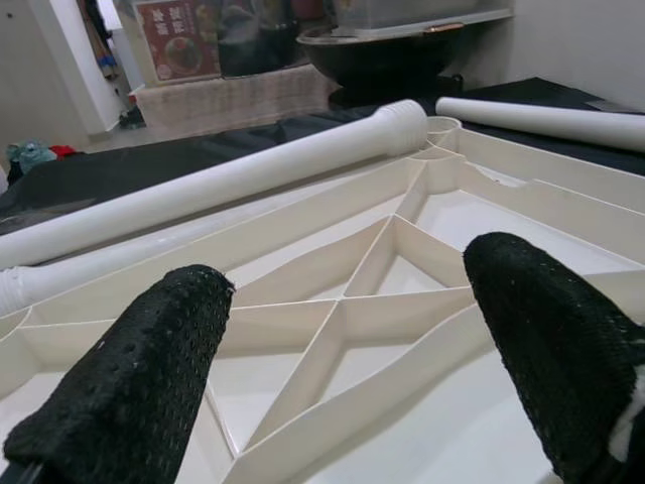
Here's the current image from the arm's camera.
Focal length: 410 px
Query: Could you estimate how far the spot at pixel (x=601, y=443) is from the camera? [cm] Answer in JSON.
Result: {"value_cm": 6.1}
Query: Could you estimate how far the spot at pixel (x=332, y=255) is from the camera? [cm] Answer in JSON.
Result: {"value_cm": 28.4}
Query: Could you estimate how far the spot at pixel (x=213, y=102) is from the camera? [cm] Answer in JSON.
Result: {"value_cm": 107.5}
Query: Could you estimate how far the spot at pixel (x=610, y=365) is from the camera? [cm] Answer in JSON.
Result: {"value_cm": 6.0}
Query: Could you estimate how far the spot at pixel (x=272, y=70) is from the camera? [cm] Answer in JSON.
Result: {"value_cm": 108.4}
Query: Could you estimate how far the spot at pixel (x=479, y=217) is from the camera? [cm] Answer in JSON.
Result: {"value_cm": 34.1}
